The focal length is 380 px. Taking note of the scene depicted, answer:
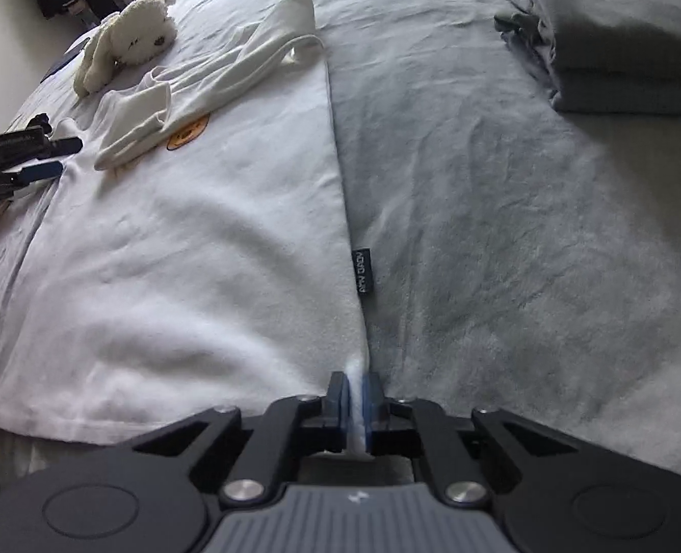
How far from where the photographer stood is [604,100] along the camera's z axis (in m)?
0.18

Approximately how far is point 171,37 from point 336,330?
2.123 ft

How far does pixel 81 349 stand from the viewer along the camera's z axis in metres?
0.22

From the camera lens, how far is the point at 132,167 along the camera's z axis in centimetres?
31.3

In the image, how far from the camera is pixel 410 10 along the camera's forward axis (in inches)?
13.10

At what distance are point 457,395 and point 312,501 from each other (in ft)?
0.35

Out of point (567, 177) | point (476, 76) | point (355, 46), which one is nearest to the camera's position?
point (567, 177)

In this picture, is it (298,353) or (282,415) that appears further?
(298,353)

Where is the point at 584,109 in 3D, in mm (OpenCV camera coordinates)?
(159, -112, 194)

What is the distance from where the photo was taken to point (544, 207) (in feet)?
0.57

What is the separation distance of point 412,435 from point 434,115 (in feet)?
0.68

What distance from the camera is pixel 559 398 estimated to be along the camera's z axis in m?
0.13

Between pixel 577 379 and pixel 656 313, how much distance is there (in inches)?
2.15

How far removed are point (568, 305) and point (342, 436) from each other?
0.12 m

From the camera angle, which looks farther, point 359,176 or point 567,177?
point 359,176

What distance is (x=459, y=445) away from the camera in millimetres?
71

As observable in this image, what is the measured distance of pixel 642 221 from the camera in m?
0.15

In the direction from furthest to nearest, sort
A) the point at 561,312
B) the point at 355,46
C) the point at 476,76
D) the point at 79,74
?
the point at 79,74 > the point at 355,46 > the point at 476,76 > the point at 561,312

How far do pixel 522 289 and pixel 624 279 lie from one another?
5.4cm

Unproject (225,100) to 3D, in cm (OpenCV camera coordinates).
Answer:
(-10.4, -15.9, 30.4)

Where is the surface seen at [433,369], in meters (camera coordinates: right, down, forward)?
(0.039, 0.039, 0.153)

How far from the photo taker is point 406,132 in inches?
8.94

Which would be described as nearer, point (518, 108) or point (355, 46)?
point (518, 108)
